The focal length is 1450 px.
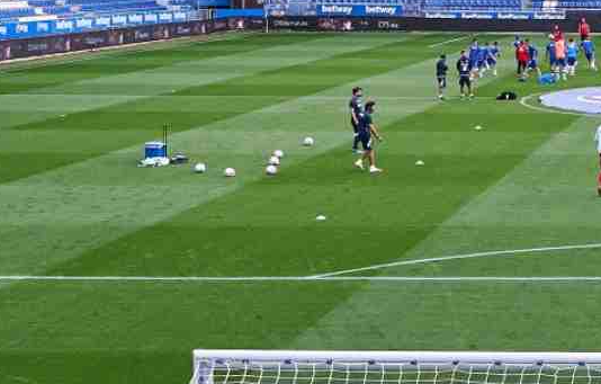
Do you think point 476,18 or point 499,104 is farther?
point 476,18

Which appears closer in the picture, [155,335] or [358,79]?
[155,335]

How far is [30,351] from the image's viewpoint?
1474 centimetres

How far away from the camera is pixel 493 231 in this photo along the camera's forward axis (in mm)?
20698

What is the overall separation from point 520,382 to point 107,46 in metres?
52.9

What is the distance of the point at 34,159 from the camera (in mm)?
28603

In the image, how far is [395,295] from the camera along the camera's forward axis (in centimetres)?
1687

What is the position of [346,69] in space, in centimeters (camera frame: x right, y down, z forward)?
(159, -429, 5063)

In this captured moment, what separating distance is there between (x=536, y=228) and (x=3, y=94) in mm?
25033

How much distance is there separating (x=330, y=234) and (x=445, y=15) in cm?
5692

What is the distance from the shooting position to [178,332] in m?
15.4

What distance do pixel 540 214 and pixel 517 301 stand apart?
225 inches

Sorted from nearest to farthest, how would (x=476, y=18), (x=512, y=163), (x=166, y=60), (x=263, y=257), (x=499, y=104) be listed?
(x=263, y=257), (x=512, y=163), (x=499, y=104), (x=166, y=60), (x=476, y=18)

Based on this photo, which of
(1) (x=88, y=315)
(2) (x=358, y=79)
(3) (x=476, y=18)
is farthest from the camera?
(3) (x=476, y=18)

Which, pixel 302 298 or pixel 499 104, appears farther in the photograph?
pixel 499 104

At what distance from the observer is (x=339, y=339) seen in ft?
49.0

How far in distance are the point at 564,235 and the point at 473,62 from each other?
2303cm

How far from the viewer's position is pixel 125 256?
63.4 feet

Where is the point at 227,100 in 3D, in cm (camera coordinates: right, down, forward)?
(-199, -250, 3975)

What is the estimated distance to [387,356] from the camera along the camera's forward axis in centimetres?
820

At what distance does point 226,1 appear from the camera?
79.2 metres

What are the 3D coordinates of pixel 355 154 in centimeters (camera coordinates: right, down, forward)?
(107, -73, 2856)

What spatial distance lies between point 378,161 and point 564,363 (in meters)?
19.6
